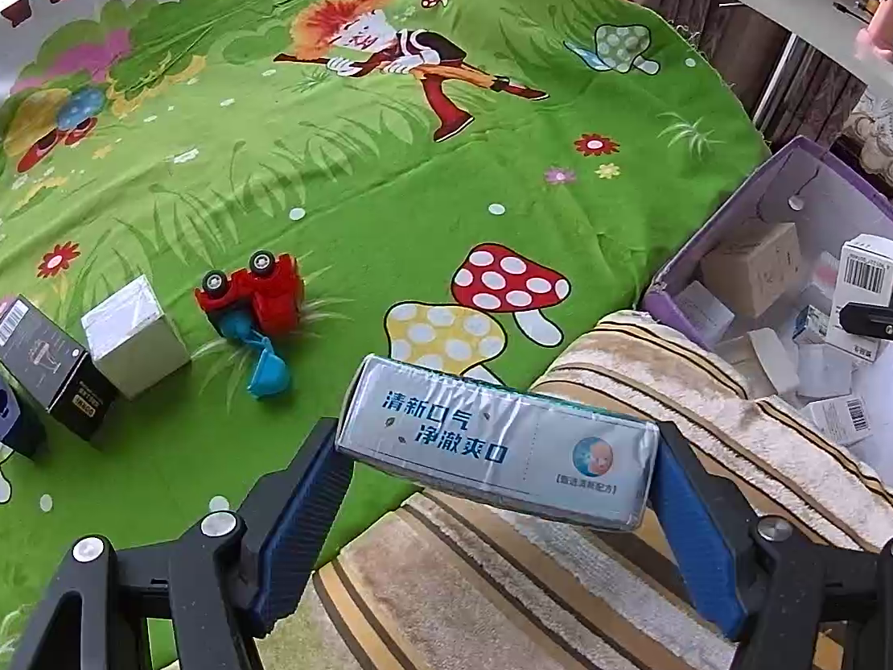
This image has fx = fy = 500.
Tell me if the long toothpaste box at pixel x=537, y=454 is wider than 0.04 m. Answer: nope
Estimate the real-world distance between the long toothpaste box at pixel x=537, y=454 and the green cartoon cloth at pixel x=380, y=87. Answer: Just about 35.9 cm.
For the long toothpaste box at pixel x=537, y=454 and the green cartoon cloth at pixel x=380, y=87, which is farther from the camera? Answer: I'd go with the green cartoon cloth.
